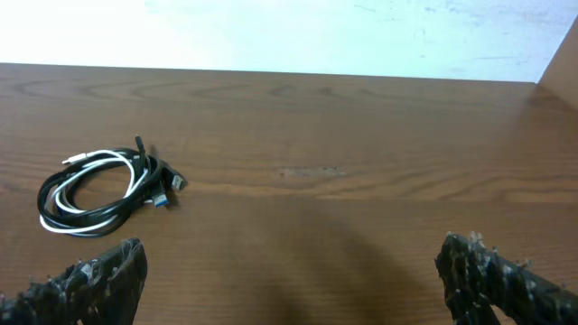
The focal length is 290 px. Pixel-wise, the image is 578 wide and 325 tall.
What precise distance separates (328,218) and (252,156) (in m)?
0.13

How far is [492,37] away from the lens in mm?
561

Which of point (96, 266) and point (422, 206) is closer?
point (96, 266)

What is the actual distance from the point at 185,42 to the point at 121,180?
1.090ft

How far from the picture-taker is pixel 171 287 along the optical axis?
0.24m

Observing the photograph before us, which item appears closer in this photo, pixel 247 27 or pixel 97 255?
pixel 97 255

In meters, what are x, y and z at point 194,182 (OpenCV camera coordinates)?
(-0.107, 0.025, 0.341)

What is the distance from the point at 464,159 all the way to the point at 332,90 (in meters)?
0.25

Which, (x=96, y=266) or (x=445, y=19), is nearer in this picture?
(x=96, y=266)

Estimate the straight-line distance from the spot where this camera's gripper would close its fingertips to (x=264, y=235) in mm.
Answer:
199

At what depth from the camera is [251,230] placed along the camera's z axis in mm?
292

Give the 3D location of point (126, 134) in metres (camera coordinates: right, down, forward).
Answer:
(-0.223, -0.038, 0.408)

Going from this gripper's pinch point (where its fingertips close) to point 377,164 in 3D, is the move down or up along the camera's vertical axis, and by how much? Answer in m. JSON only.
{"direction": "up", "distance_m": 0.030}

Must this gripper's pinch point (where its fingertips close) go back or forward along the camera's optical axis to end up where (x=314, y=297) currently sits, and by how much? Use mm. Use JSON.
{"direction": "forward", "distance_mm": 148}

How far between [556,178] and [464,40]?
31.8cm

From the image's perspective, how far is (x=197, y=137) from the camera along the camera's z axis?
410 mm

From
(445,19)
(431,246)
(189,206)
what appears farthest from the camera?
(445,19)

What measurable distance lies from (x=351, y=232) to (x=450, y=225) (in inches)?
4.27

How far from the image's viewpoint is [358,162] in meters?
0.39

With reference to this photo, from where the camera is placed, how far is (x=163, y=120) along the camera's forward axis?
43.9 centimetres

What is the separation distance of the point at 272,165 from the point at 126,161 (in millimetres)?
167

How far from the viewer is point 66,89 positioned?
1.637 ft

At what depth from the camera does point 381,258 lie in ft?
0.90

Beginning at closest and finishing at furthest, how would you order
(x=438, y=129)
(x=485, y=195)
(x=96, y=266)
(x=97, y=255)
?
(x=96, y=266)
(x=97, y=255)
(x=485, y=195)
(x=438, y=129)

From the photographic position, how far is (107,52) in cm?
56.7

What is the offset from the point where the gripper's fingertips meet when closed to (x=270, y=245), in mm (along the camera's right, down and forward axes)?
(-15, 45, 185)

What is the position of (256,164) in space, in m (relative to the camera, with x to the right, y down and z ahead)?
(-0.038, 0.005, 0.370)
